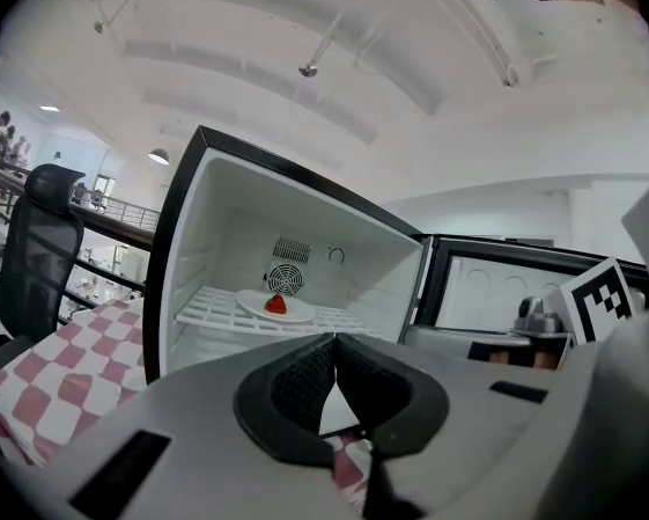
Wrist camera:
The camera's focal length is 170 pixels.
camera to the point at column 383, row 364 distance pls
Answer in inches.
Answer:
2.7in
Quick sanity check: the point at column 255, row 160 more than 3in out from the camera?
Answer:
Yes
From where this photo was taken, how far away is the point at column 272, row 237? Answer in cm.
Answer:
38.2cm
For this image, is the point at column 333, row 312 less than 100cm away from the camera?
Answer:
Yes
